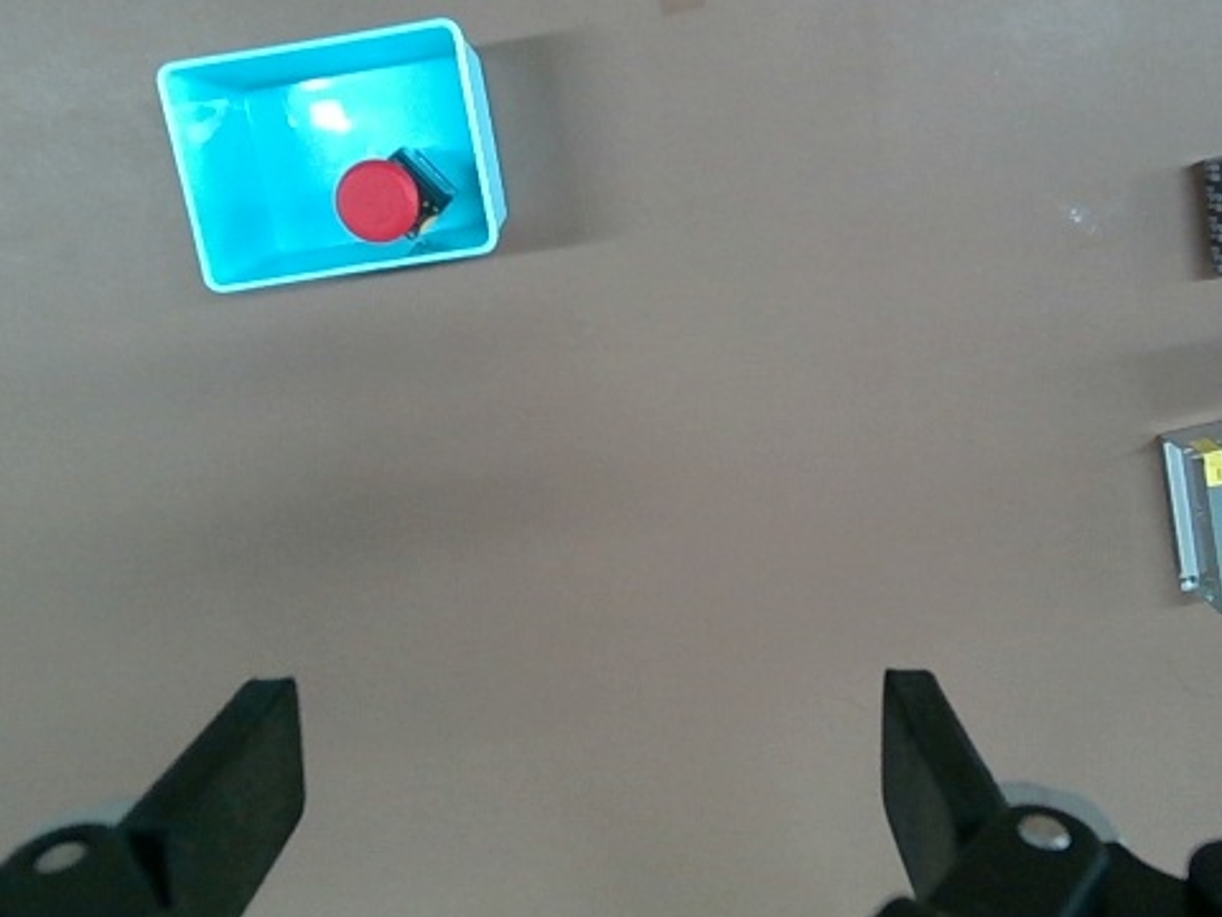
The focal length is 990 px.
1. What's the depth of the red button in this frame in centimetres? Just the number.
45.7
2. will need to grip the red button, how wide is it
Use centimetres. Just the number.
3.8
